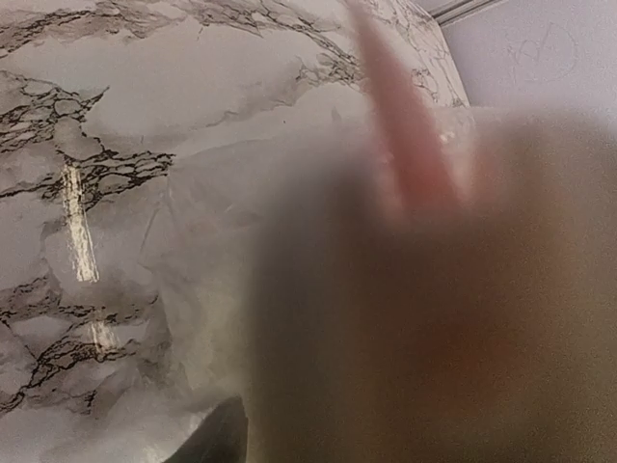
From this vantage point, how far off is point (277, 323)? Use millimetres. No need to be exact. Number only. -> 156
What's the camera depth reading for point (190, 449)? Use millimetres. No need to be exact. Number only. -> 61
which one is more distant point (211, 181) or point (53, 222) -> point (211, 181)
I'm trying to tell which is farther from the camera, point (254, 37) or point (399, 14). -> point (399, 14)
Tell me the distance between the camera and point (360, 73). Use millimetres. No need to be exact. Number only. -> 274
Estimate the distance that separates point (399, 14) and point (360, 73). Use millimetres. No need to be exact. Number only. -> 223
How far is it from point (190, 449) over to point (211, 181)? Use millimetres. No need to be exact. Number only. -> 126
